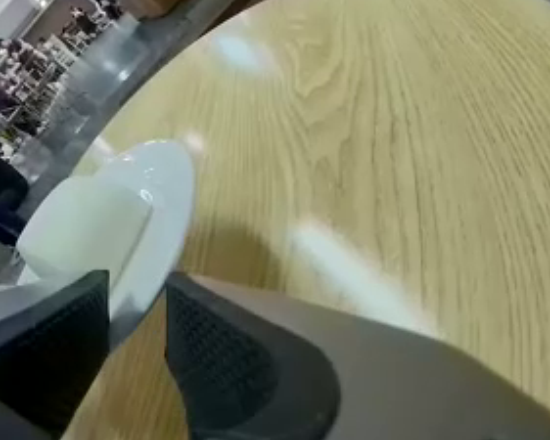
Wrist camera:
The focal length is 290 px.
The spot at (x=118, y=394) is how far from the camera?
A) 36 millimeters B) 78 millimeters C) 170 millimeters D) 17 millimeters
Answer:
C)
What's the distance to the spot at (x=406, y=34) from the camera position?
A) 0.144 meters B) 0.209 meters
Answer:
B)
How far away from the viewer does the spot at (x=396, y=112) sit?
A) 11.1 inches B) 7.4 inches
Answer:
B)
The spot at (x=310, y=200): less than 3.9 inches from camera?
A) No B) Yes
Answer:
A)
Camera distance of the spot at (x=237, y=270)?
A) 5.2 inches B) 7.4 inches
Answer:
B)
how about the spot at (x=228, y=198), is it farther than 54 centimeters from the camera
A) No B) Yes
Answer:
A)
